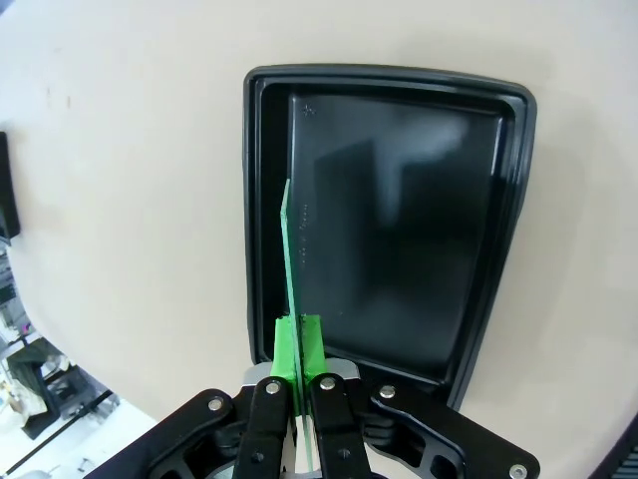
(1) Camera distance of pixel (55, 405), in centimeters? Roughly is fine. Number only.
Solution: 205
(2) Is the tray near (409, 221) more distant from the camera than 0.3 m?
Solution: nope
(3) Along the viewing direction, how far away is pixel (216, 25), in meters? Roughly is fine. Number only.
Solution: 0.20
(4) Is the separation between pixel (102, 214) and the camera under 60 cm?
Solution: yep
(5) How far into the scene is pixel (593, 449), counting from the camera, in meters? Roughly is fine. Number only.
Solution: 0.18
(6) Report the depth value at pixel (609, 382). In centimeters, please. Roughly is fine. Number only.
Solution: 17
